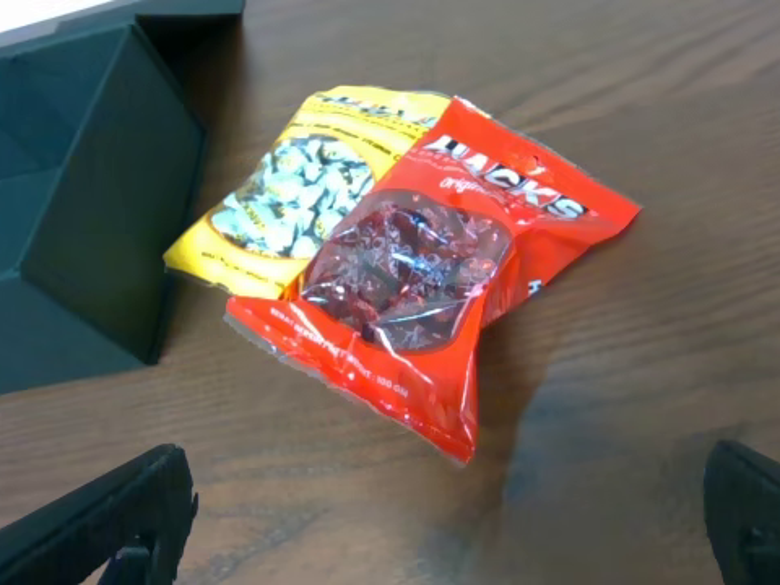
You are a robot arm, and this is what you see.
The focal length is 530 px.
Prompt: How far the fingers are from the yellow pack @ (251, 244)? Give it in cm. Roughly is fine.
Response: 19 cm

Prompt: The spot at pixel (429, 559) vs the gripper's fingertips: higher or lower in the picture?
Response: lower

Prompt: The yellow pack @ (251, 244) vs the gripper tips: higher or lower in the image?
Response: higher

